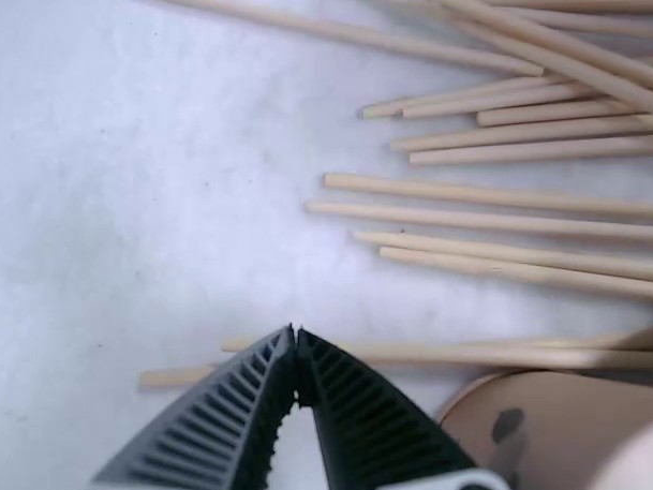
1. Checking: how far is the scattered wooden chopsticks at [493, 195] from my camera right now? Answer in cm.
about 15.5 cm
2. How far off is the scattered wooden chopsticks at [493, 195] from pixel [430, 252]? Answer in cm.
about 2.6 cm
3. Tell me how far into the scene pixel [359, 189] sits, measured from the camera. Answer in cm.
about 16.0 cm
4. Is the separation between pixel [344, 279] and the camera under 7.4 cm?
nope
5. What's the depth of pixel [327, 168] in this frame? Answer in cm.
about 16.4 cm
